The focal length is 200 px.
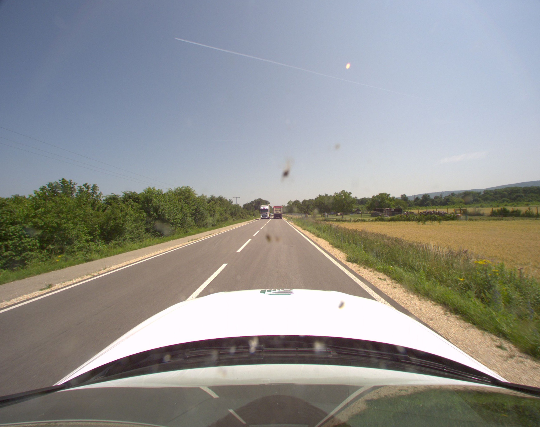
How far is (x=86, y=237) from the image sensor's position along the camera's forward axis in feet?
35.4

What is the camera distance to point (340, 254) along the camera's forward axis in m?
7.78

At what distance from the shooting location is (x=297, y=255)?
7.34 meters

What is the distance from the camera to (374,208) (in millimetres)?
72410

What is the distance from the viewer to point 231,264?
620cm

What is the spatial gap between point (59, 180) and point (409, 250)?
900 inches

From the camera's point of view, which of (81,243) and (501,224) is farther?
(501,224)

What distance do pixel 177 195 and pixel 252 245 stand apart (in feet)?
75.4

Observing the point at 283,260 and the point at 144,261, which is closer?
the point at 283,260

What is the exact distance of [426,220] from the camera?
31.6 m

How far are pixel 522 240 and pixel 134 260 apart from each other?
1974cm

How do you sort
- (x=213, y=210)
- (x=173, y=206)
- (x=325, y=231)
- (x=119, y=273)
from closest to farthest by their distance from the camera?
(x=119, y=273), (x=325, y=231), (x=173, y=206), (x=213, y=210)

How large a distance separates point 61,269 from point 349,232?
12230 millimetres

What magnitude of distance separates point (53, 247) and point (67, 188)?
32.9ft

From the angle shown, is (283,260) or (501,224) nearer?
(283,260)

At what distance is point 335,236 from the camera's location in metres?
10.6

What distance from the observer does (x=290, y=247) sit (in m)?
8.95

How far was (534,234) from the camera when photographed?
13376 mm

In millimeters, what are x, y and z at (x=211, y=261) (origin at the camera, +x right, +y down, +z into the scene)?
(-2073, 1606, 6724)

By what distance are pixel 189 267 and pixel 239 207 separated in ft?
217

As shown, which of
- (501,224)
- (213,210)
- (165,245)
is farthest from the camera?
(213,210)

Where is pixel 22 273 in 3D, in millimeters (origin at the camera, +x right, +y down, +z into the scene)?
(-8408, 2025, 6756)

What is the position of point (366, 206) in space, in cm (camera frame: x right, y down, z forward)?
(3503, -229, 7665)
